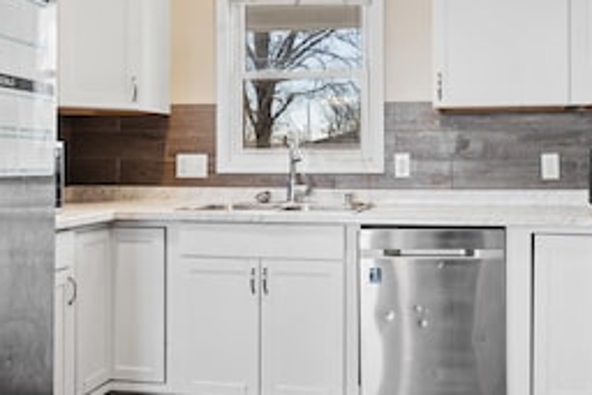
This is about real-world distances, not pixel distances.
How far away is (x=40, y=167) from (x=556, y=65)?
2.19 metres

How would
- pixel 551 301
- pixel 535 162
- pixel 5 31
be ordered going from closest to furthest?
pixel 5 31 → pixel 551 301 → pixel 535 162

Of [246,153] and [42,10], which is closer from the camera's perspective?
[42,10]

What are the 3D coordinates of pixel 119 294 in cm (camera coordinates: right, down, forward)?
(-80, 43, 347)

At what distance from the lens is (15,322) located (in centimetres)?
236

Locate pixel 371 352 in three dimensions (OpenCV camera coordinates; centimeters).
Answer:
(33, 65, 320)

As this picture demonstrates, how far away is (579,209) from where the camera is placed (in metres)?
3.34

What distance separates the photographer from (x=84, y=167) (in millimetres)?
4122

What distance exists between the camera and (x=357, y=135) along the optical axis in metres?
3.81

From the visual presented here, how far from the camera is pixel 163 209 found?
11.7 ft

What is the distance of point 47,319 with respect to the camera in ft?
8.30

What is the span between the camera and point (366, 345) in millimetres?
3201

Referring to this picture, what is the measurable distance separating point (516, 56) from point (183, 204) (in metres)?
1.83

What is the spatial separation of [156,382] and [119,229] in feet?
2.32

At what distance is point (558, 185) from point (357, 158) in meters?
1.00

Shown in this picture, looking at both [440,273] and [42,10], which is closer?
[42,10]

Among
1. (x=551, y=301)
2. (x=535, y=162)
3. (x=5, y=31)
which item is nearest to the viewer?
(x=5, y=31)

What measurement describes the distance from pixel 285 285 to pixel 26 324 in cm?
118

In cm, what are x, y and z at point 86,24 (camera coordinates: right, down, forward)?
(-100, -84, 359)

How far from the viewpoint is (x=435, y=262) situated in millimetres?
3095

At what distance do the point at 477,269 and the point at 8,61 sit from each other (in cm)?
193

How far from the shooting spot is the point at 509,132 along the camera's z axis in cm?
356
